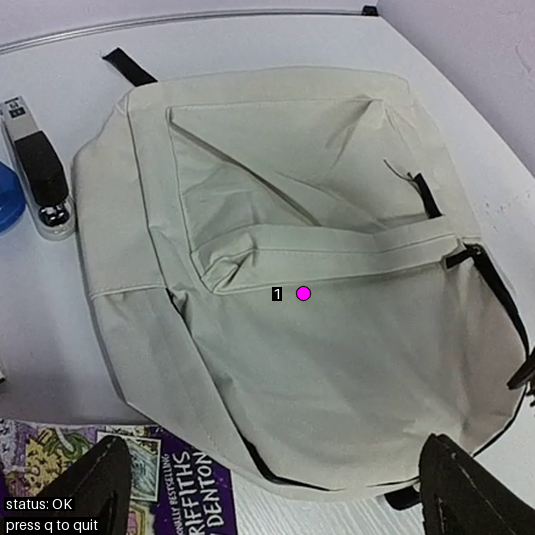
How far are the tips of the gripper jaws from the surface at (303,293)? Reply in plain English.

The surface at (303,293) sits 8.7 inches from the gripper's fingertips.

